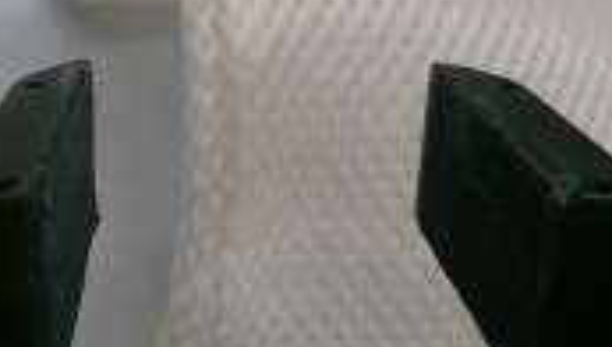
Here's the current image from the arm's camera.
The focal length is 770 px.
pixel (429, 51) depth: 0.162 meters
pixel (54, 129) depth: 0.086 meters
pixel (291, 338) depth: 0.160 meters
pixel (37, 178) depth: 0.076 meters
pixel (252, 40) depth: 0.139 meters
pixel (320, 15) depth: 0.149 meters
